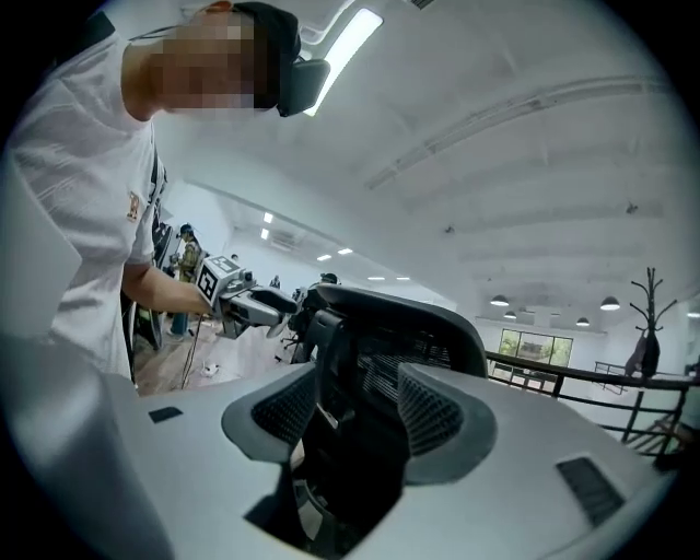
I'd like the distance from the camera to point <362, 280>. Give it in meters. 8.08 m
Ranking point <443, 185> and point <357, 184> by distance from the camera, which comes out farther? Point <357, 184>
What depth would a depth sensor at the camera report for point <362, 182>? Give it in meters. 3.23 m
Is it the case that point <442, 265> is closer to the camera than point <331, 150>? No
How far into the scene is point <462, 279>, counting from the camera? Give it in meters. 5.50 m
